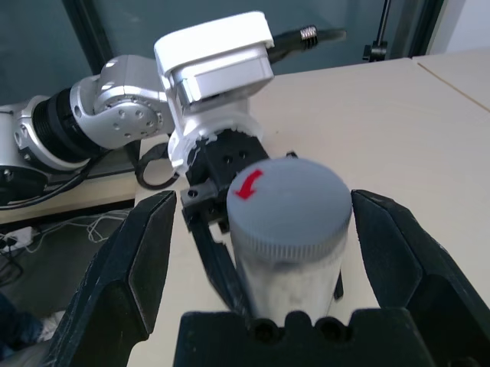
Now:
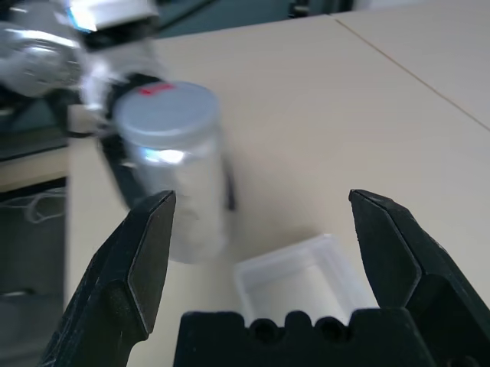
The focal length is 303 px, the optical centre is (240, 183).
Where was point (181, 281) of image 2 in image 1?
hidden
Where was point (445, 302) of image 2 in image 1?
on the gripper
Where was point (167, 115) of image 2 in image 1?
[265, 195]
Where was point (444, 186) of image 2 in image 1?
out of view
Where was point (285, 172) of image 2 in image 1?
hidden
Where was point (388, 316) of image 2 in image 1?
on the gripper
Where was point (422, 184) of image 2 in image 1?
out of view
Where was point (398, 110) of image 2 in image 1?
out of view
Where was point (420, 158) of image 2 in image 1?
out of view
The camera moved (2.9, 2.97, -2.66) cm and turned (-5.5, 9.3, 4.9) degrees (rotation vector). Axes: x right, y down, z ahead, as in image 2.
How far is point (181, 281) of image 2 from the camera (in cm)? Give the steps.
In image 1: hidden, so can't triangulate
Depth: about 31.0 cm
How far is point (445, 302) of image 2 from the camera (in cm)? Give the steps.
In image 1: it moves with the camera, so can't triangulate
Depth: about 7.3 cm
